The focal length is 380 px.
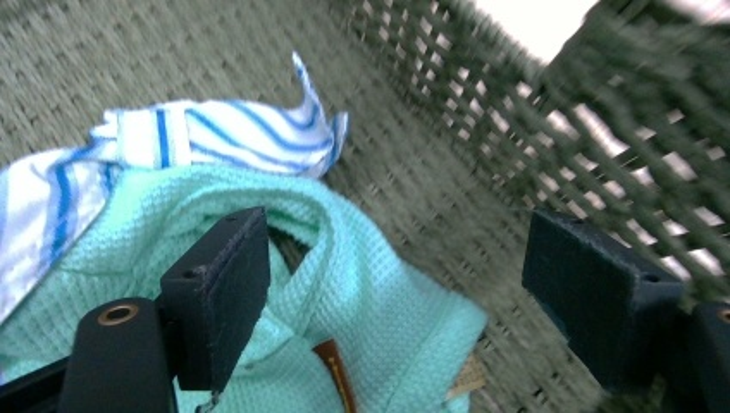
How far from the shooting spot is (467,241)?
0.161 m

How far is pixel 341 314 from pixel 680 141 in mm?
108

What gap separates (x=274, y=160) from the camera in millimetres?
153

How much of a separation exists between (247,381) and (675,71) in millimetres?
149

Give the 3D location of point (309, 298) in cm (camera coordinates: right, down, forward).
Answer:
(-2.0, 3.3, 13.5)

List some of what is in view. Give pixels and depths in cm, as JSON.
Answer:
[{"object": "mint-green cloth", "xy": [362, 291], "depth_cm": 13.6}]

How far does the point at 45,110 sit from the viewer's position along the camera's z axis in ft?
0.570

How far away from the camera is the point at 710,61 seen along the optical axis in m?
0.071

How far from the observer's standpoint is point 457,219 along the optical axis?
0.536 ft

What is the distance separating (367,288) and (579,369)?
0.091 meters

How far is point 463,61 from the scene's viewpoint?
0.432ft

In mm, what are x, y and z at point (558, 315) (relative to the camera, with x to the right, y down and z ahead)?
(45, 25, 87)

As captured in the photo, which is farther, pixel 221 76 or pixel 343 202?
pixel 221 76

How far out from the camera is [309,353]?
134 millimetres

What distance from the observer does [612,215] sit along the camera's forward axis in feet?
0.391

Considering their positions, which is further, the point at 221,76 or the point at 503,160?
the point at 221,76

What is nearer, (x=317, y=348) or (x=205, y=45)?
(x=317, y=348)

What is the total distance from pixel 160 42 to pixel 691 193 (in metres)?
0.222
